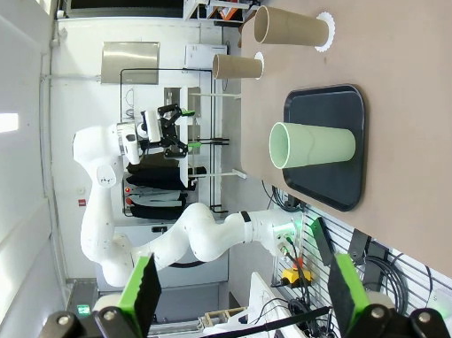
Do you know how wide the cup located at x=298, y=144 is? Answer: 7.2 cm
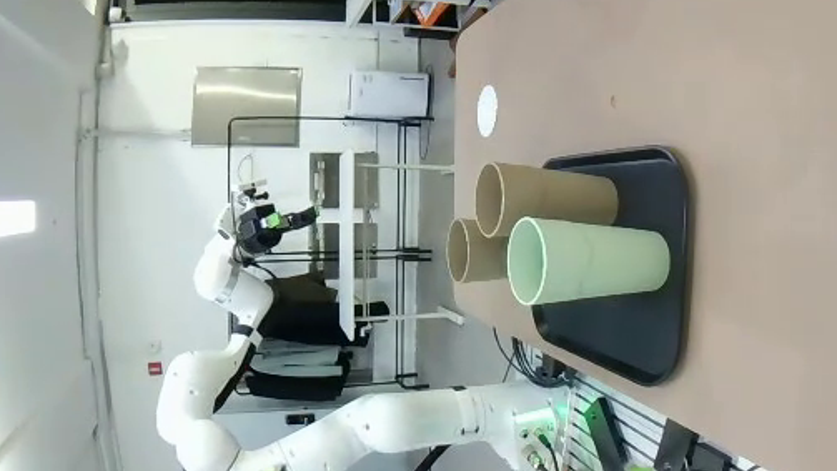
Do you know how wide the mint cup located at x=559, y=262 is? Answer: 7.1 cm
